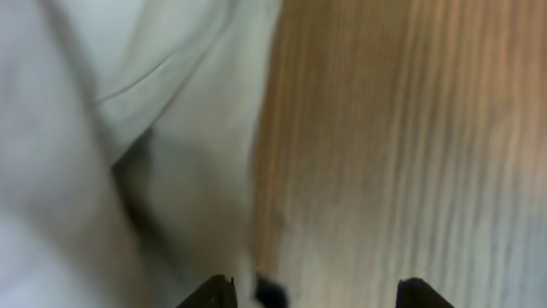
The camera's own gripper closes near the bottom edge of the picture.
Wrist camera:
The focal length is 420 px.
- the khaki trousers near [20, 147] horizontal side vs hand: left
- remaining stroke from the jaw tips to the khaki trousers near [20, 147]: 0.106m
